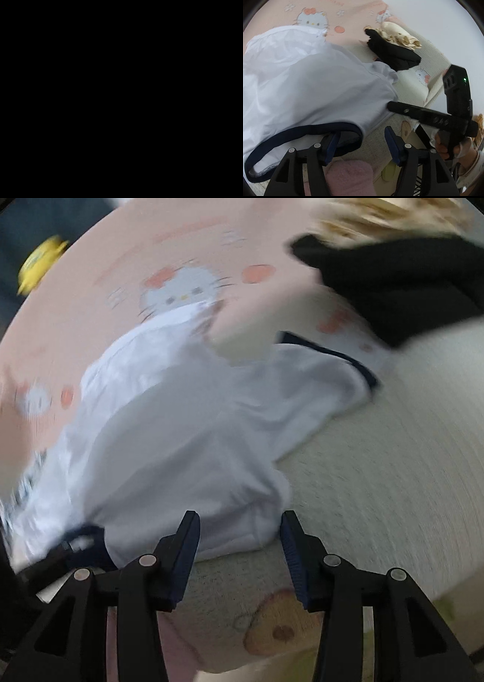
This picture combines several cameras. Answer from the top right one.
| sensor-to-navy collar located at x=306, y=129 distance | 0.092 m |
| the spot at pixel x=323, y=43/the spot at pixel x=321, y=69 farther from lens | the spot at pixel x=323, y=43 |
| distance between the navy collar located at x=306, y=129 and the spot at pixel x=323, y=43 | 0.252 m |
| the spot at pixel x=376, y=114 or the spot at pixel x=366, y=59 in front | the spot at pixel x=376, y=114 |
